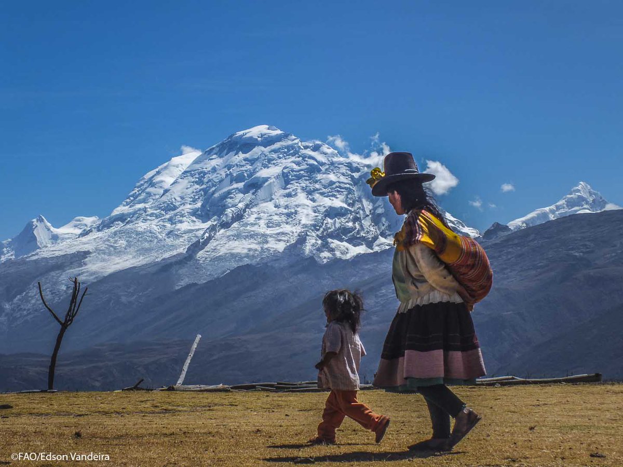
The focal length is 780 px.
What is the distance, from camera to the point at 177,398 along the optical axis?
20953 mm

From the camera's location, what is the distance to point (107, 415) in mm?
16656

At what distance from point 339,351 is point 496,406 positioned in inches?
239

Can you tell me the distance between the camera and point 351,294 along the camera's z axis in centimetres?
1166

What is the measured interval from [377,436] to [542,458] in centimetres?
259

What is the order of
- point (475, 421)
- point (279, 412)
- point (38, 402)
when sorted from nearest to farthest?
point (475, 421)
point (279, 412)
point (38, 402)

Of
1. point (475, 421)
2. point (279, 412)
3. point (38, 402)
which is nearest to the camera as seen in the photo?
point (475, 421)

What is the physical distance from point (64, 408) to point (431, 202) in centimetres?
1109

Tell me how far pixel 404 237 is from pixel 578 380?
49.2 ft

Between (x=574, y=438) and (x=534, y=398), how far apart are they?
722 centimetres

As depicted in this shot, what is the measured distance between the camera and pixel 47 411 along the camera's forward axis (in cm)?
1741

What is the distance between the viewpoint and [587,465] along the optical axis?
8.45 metres

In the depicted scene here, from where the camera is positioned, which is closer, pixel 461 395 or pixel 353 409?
pixel 353 409

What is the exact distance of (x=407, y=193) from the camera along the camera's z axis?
11164mm

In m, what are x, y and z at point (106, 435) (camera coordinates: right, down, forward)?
(-3.18, 3.14, 12.06)

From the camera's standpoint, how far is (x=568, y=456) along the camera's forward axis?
356 inches

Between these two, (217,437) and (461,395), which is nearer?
(217,437)

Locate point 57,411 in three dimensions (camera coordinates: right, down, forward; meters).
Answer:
(-5.72, 4.00, 17.45)

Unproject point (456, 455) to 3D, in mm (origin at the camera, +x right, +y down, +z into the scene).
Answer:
(1773, 2721, 9516)

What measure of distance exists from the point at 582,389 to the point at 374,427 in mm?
10560

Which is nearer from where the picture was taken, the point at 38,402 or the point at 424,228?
the point at 424,228

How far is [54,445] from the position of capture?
1053 centimetres

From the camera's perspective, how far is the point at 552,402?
16484mm
